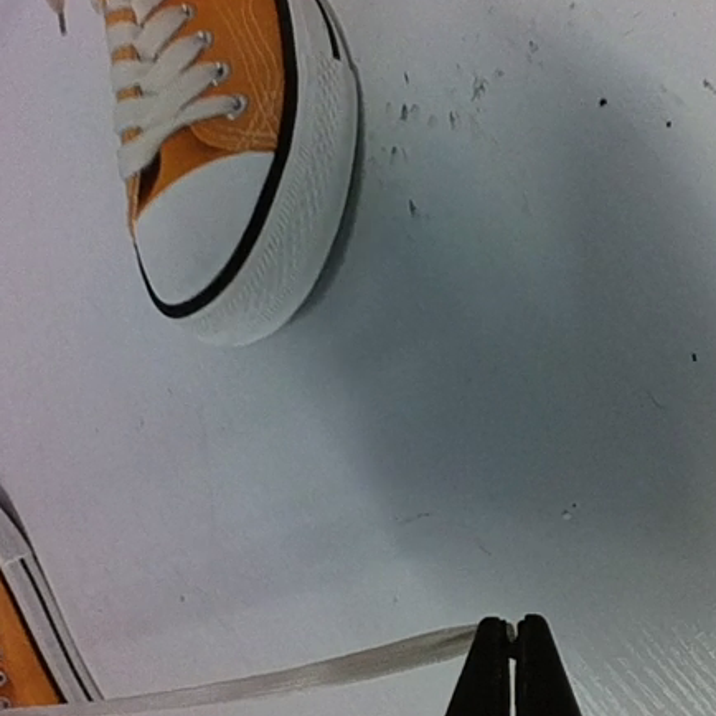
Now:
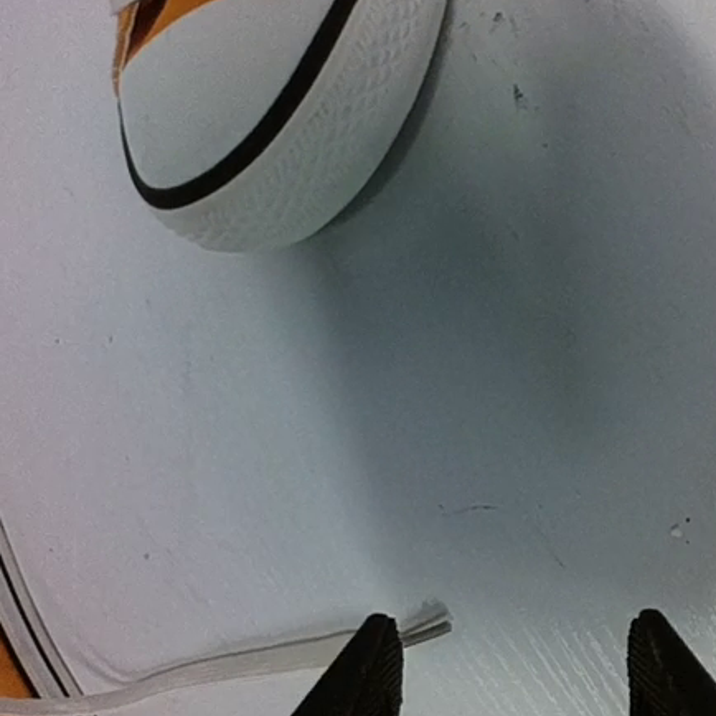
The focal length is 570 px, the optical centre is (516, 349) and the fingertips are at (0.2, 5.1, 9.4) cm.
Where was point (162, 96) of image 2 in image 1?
[165, 238]
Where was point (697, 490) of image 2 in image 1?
[579, 483]
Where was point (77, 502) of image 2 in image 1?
[121, 563]
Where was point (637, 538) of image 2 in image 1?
[538, 524]
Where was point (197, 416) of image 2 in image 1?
[214, 474]
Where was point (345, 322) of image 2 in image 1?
[316, 386]
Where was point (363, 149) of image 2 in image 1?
[307, 264]
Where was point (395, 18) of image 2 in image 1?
[314, 169]
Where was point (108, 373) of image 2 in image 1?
[142, 451]
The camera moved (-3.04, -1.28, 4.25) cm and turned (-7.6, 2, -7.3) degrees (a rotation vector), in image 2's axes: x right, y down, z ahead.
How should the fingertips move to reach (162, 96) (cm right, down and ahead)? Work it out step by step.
Same point in image 1: (165, 238)
Lens distortion: too large to triangulate
Depth: about 9.2 cm
Right of the camera: about -7.1 cm
Down from the camera: about -5.1 cm
Offset = (right, down, depth) - fingertips = (-7.1, -5.1, 9.2) - (0.2, 5.1, 9.4) = (-7.3, -10.2, -0.2) cm
Between the fingers? no
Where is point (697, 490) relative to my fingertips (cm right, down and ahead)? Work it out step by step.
Same point in image 1: (579, 483)
Lens distortion: small
Corrected for the turn = (579, 483) rotated by (7.6, -2, 7.3) degrees = (545, 411)
Shift in x = 545 - 697 = -152 px
Pixels from centre = 545 - 516 = 29 px
Depth = (focal length * move right - pixels from centre * move ahead) / shift = (570 * (-3.04) - 29 * 4.25) / (-152) = (-1732.8 - 123.25) / (-152) = -1856.05 / (-152) = 12.2 cm
Right of the camera: about 4.1 cm
Down from the camera: about 3.2 cm
Offset = (right, down, depth) - fingertips = (4.1, 3.2, 12.2) - (0.2, 5.1, 9.4) = (3.9, -1.9, 2.8) cm
Between the fingers? no
